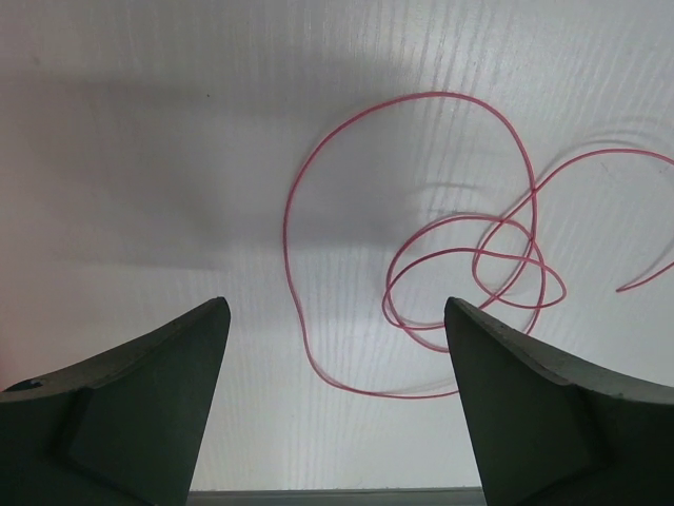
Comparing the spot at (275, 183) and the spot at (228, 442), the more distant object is the spot at (228, 442).
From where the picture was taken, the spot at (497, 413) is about 10.1 centimeters away.
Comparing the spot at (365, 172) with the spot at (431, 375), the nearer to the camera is the spot at (365, 172).
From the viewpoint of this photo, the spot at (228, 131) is 13.8 centimeters away.
